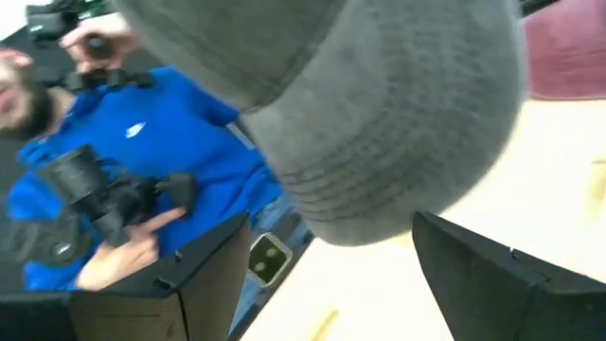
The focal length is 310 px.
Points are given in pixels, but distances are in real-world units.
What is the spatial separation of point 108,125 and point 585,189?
0.68m

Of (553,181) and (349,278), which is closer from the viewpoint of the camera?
(553,181)

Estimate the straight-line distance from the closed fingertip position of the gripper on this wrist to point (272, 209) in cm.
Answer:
52.7

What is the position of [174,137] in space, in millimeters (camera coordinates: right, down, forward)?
(-265, -67, 605)

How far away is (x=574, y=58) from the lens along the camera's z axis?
236 millimetres

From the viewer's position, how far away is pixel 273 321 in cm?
29.1

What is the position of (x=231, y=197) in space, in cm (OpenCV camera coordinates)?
(-15.7, 5.3, 62.5)

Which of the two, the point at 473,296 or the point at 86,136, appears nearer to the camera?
the point at 473,296

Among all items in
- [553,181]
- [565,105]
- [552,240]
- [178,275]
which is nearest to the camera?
[178,275]

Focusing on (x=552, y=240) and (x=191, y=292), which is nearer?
(x=191, y=292)

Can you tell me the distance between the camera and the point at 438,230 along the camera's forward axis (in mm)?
88

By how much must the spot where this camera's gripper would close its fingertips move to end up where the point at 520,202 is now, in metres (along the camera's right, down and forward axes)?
(0.138, 0.003, 0.104)

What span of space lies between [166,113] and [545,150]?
600mm

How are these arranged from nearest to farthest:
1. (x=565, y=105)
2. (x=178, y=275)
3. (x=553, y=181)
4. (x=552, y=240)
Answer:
1. (x=178, y=275)
2. (x=552, y=240)
3. (x=553, y=181)
4. (x=565, y=105)

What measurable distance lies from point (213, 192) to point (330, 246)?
0.38 meters

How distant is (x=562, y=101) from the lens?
250 mm

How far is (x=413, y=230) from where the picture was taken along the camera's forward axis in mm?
106

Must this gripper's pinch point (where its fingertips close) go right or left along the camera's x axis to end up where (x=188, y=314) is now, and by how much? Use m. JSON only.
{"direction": "left", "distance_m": 0.035}

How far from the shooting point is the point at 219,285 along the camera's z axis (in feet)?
0.25

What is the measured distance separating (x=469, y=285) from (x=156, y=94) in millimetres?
648

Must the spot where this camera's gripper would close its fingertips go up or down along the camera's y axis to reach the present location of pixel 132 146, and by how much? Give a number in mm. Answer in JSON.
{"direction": "up", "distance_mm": 67}

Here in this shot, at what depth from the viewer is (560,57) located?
245 millimetres

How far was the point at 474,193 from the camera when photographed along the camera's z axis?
243mm

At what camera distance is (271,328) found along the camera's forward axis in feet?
0.94

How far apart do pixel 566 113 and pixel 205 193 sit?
0.56 m

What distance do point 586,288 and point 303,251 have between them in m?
0.30

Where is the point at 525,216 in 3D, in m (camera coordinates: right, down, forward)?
(0.145, 0.030, 0.204)
